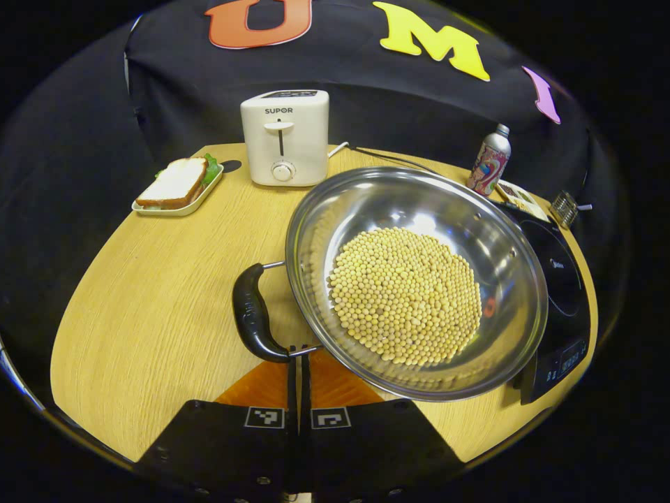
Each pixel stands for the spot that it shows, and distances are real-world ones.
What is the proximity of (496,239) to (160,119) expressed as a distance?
0.813 meters

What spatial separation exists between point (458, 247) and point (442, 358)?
15.6 centimetres

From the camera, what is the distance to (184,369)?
13.7 centimetres

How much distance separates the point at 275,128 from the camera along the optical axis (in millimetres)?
232

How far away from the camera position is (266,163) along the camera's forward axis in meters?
0.282

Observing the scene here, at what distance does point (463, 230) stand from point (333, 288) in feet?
0.627

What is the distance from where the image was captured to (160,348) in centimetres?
14.4

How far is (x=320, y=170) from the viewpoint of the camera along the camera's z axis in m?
0.310

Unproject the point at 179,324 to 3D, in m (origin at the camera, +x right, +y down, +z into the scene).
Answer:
(-0.148, 0.081, 0.166)

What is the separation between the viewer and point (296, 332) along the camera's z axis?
18.3 cm

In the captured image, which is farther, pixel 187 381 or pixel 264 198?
pixel 264 198

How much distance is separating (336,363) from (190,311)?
0.506 feet

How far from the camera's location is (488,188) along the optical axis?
1.183 ft

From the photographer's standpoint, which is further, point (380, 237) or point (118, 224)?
point (118, 224)

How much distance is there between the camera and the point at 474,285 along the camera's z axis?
9.19 inches

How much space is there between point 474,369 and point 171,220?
0.418 m

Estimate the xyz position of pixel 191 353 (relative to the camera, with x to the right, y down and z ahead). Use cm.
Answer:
(-12.6, 10.5, 15.0)

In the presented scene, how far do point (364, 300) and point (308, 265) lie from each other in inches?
2.77

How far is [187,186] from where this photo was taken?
0.851 ft

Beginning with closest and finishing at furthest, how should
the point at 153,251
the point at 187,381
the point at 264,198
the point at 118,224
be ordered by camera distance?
the point at 187,381, the point at 153,251, the point at 264,198, the point at 118,224

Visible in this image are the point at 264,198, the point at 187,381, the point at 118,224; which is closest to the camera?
the point at 187,381

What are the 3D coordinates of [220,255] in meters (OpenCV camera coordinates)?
(-0.129, 0.005, 0.229)
